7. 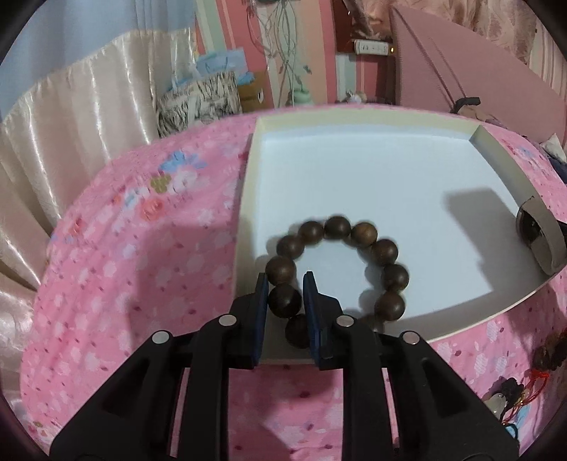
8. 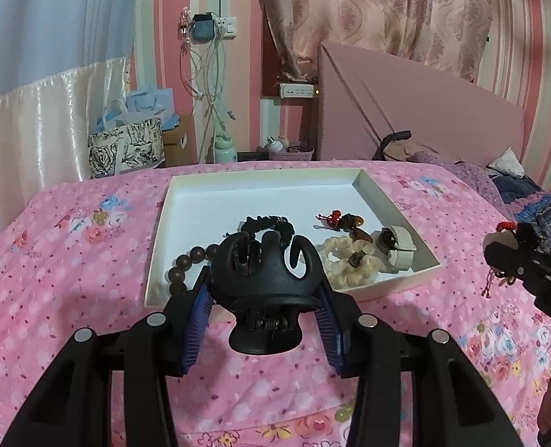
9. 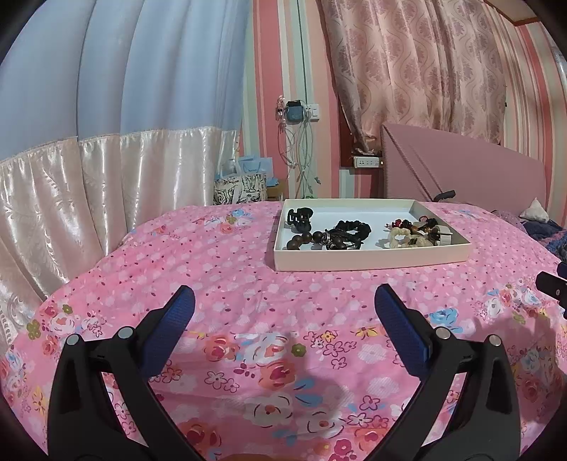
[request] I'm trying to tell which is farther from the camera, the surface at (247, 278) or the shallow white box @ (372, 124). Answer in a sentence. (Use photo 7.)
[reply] Checking the surface at (247, 278) against the shallow white box @ (372, 124), the farther from the camera turns out to be the shallow white box @ (372, 124).
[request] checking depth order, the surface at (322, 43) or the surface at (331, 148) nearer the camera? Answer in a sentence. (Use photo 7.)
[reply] Weighing the surface at (322, 43) against the surface at (331, 148) for camera distance, the nearer is the surface at (331, 148).
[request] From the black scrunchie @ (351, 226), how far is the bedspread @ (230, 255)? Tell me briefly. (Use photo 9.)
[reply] Straight-line distance, the black scrunchie @ (351, 226) to the bedspread @ (230, 255): 22.1cm.
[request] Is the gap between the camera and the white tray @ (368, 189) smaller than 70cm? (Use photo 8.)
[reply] Yep.
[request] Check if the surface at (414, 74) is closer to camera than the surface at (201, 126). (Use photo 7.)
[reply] Nope.
